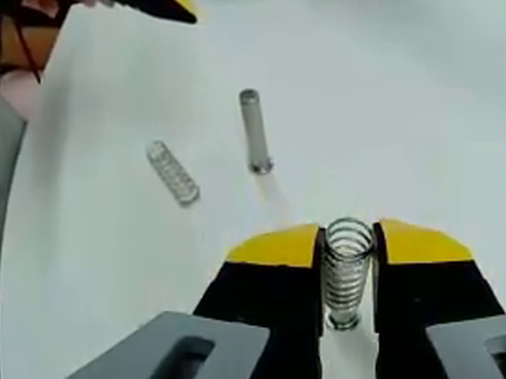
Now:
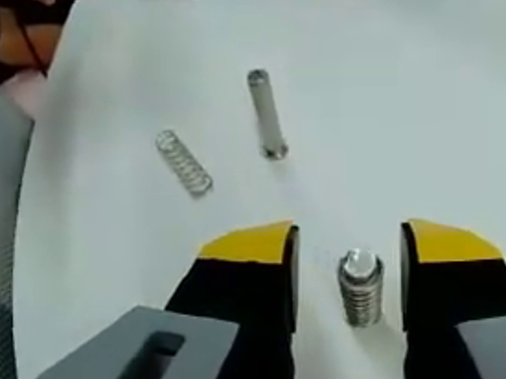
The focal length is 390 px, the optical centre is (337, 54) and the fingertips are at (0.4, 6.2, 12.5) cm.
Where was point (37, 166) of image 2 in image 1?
[28, 167]
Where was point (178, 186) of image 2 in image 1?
[166, 195]
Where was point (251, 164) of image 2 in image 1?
[237, 177]
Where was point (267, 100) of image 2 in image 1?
[257, 118]
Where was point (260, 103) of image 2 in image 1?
[249, 121]
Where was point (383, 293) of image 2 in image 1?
[359, 298]
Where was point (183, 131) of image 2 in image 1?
[173, 143]
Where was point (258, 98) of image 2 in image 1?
[248, 116]
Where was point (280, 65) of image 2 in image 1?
[269, 84]
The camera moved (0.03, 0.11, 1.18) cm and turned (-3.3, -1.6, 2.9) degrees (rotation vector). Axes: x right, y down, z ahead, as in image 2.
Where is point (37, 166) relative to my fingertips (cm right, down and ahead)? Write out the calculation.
Match in image 1: (28, 167)
Lens distortion: too large to triangulate
Depth by eye ≈ 21.8 cm
Right of the camera ≈ -22.3 cm
Down from the camera ≈ 8.4 cm
From the fingertips = (right, down, depth) - fingertips = (-22.3, 8.4, 21.8) - (0.4, 6.2, 12.5) = (-22.7, 2.2, 9.3) cm
Between the fingers? no
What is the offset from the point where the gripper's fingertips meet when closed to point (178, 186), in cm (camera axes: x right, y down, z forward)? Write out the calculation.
Match in image 1: (166, 195)
Lens distortion: too large to triangulate
Depth by eye ≈ 21.2 cm
Right of the camera ≈ -9.6 cm
Down from the camera ≈ 8.0 cm
From the fingertips = (right, down, depth) - fingertips = (-9.6, 8.0, 21.2) - (0.4, 6.2, 12.5) = (-10.0, 1.8, 8.7) cm
Between the fingers? no
